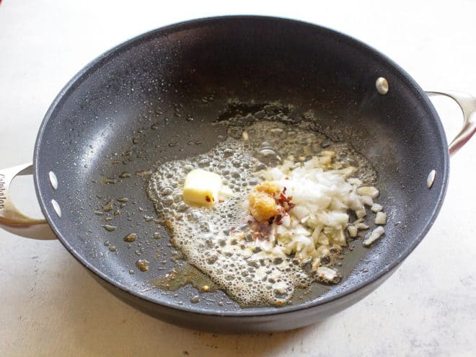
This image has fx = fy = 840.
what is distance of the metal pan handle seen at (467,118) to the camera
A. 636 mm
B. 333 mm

A.

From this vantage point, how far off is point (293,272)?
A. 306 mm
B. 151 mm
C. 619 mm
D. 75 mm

C.

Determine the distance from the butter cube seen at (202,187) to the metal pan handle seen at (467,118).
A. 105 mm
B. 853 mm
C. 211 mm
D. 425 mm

C.

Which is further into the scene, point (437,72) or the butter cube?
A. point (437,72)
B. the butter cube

A.

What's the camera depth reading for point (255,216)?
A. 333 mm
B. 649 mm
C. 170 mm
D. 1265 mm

B.

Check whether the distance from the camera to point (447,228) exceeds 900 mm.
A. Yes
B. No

B.

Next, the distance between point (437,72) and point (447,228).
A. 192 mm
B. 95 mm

A.

